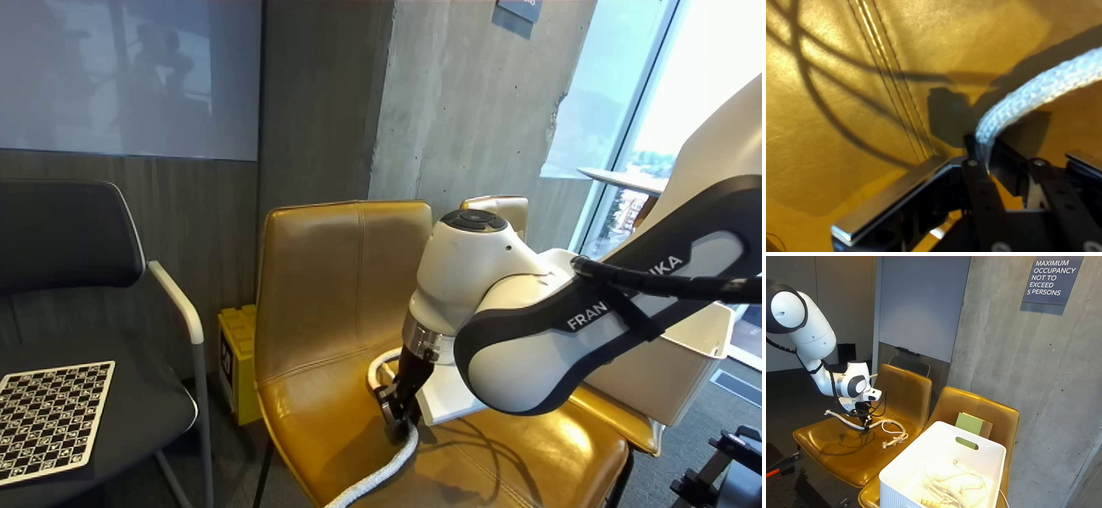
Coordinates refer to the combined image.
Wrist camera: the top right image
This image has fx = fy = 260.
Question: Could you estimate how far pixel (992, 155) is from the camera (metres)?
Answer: Estimated at 0.16 metres.

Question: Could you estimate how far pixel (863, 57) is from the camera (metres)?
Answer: Estimated at 0.14 metres.

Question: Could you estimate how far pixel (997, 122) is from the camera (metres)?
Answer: Estimated at 0.15 metres.

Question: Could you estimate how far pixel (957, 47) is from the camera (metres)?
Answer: Estimated at 0.14 metres.

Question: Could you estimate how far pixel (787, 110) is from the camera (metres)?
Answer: Estimated at 0.16 metres.

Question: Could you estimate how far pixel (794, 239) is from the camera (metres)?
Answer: Estimated at 0.21 metres.

